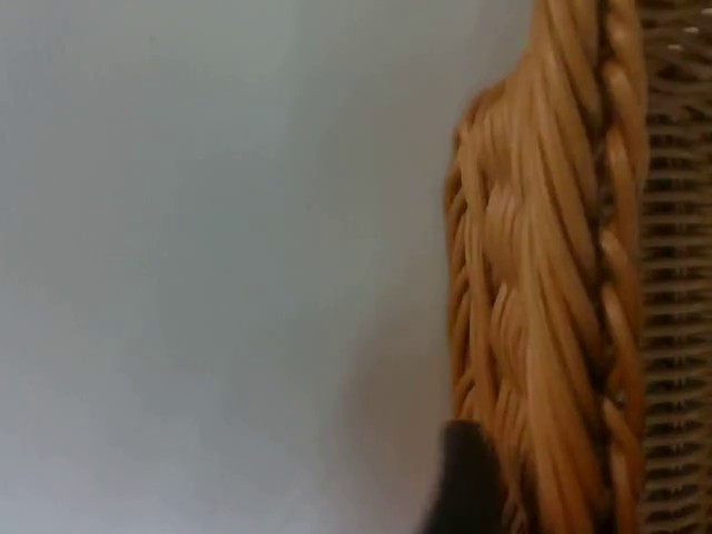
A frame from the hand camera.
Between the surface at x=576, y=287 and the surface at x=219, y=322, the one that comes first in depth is the surface at x=576, y=287.
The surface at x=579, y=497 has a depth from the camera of 11.1 centimeters.
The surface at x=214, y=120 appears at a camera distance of 14.8 centimeters.
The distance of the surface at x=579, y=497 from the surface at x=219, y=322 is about 8.1 centimeters.
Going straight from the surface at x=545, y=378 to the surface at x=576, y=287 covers 1.6 centimeters.
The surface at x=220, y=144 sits 14.9 centimeters from the camera.
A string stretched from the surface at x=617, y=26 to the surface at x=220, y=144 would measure 8.2 centimeters.
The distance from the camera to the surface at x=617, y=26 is 11.5 centimeters.
